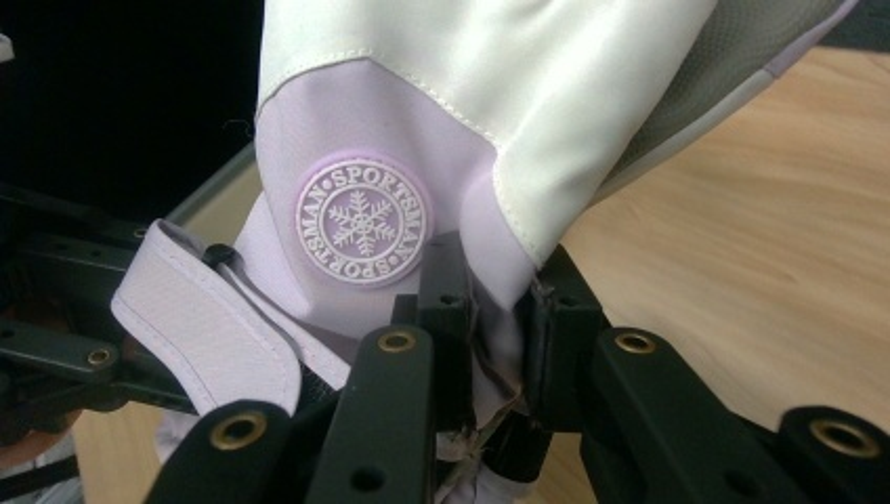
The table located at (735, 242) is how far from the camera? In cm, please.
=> 27.0 centimeters.
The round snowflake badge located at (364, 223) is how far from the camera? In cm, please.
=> 9.2 centimeters.
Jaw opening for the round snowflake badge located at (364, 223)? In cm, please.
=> 2.6 centimeters.
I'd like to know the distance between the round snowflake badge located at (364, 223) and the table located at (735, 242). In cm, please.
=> 26.1 centimeters.
